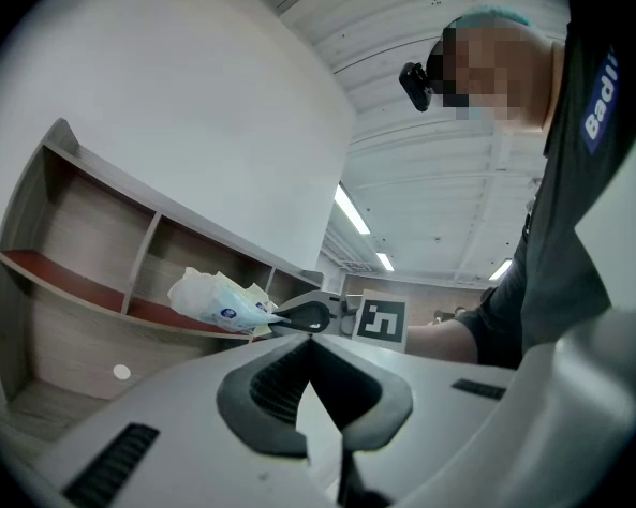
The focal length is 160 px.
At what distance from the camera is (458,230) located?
2.540 meters

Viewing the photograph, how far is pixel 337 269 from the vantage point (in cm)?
577.1

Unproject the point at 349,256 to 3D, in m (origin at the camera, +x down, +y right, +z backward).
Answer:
(0.083, 1.004, -5.176)

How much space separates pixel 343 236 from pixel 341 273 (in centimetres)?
214.2

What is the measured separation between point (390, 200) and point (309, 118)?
2.134m

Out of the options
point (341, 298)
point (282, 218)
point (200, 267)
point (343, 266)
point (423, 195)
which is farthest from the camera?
point (343, 266)

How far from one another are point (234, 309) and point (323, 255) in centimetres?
506.3

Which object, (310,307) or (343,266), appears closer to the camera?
(310,307)

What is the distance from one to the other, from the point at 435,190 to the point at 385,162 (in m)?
0.859

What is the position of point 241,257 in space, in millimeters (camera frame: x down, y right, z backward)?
(11, -239, -476)

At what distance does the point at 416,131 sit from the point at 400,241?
2642 millimetres

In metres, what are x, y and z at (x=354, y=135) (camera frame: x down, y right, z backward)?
(-1.351, 0.426, -1.603)

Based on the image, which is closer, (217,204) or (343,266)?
(217,204)

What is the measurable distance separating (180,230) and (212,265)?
0.445ft

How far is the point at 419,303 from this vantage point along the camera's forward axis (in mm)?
4877

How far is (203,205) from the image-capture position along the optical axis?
395 millimetres

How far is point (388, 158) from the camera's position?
1758 millimetres

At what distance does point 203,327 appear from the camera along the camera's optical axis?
315mm

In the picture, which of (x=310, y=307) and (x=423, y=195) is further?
(x=423, y=195)

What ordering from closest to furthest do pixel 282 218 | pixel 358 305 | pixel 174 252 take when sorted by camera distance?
1. pixel 358 305
2. pixel 174 252
3. pixel 282 218

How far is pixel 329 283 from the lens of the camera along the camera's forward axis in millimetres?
5485

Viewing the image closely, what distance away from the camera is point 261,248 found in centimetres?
55.7

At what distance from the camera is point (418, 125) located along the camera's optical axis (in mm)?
1248
